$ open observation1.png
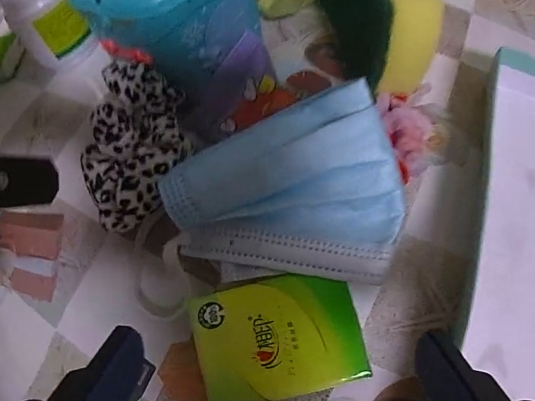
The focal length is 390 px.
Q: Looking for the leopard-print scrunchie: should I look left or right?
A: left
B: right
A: A: left
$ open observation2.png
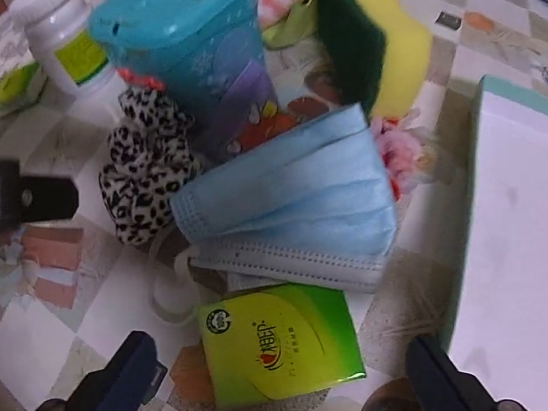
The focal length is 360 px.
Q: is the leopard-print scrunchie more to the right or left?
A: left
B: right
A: A: left
